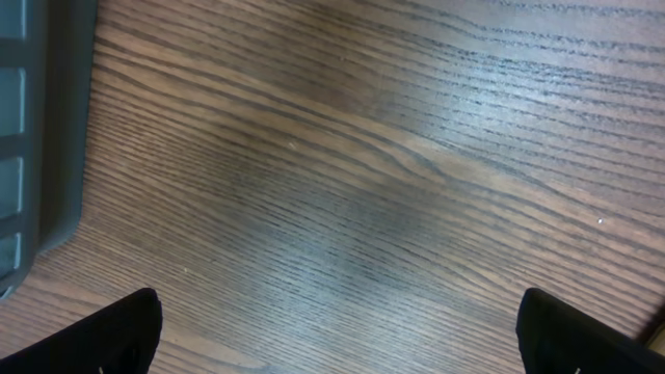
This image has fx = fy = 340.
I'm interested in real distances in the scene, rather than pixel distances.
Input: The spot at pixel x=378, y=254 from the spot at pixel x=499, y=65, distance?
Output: ~10.7 cm
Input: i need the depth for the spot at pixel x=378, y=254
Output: Somewhere near 18.1 cm.
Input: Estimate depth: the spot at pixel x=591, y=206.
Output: Roughly 15.9 cm.
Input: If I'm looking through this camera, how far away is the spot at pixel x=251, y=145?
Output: Somewhere near 17.5 cm.
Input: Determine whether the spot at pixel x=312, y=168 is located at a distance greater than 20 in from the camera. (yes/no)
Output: No.
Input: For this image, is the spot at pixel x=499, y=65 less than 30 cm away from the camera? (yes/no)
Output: Yes.
